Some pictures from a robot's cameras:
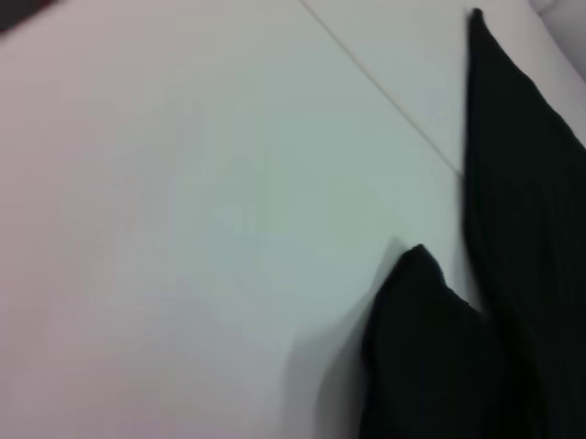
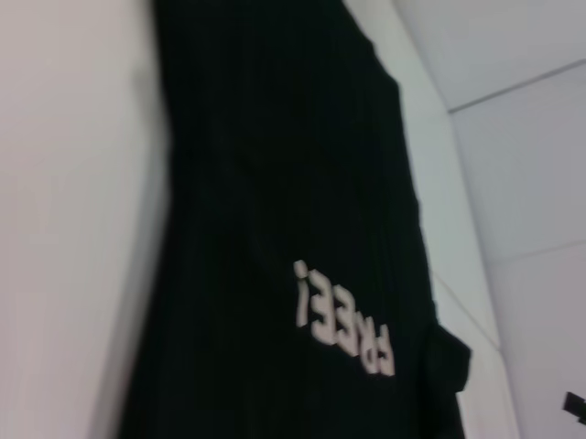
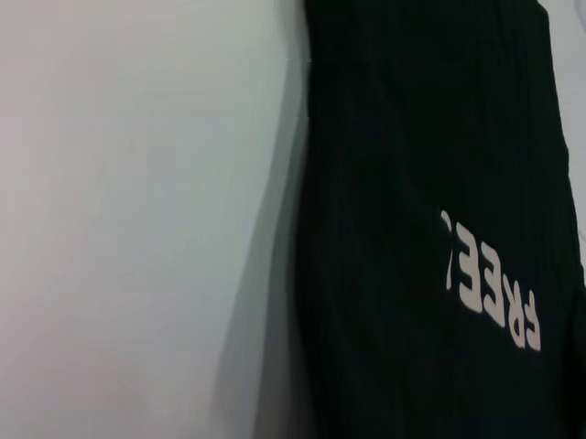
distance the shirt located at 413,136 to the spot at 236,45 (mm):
150
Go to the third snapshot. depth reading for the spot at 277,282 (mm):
209
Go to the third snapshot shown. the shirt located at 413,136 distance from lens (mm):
335
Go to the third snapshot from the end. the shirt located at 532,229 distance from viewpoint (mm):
438
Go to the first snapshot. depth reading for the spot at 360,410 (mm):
229
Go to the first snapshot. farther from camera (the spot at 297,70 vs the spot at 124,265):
spot at 297,70
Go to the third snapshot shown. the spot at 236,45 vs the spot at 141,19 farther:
spot at 236,45
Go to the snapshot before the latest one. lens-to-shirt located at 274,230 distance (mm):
385
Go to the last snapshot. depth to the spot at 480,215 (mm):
399
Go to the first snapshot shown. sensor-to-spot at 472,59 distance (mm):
526
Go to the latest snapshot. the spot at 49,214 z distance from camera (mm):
144
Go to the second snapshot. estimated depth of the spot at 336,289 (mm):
455
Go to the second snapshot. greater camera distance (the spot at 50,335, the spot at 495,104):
spot at 495,104
